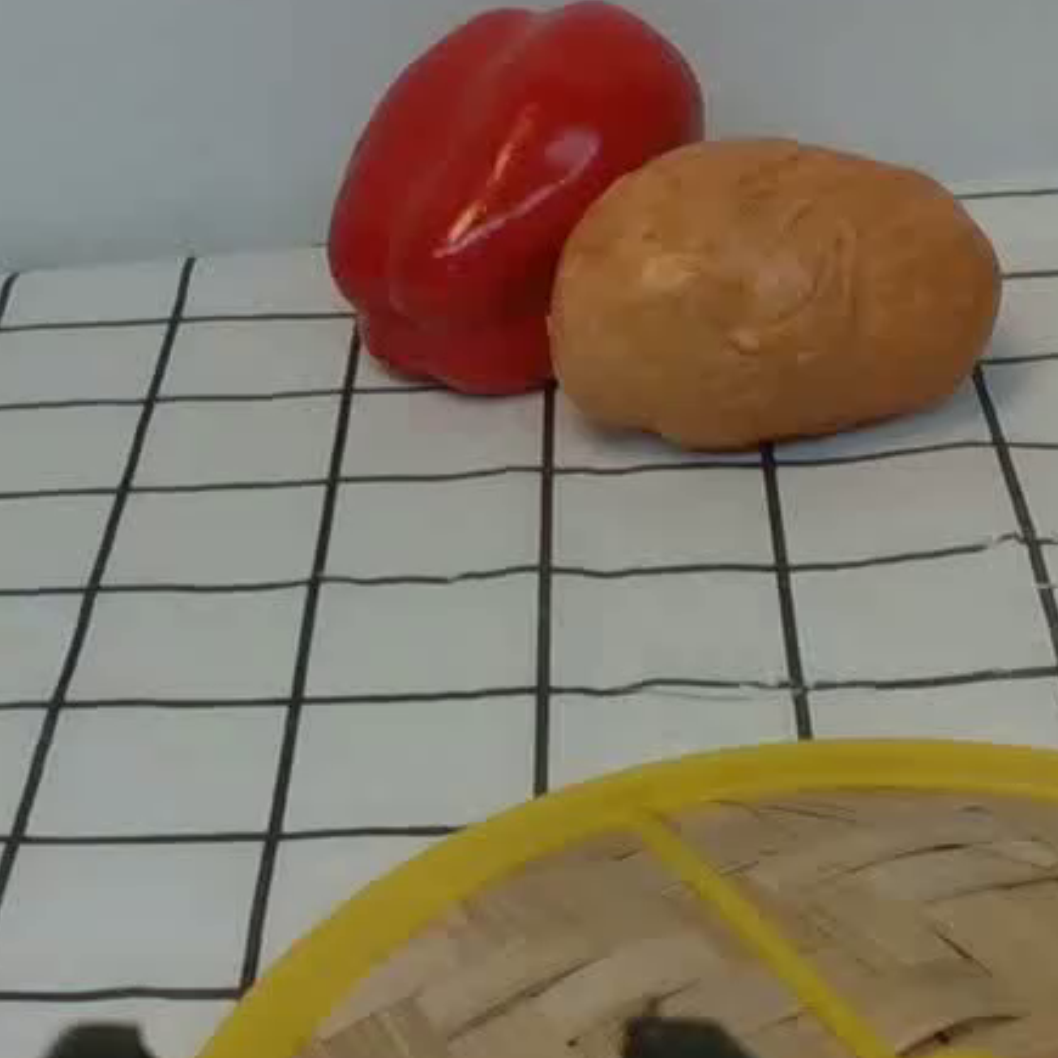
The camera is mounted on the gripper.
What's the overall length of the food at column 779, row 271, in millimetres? Looks like 86 mm.
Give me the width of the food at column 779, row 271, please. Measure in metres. roughly 0.06 m
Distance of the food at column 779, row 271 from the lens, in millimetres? Its depth is about 416 mm.
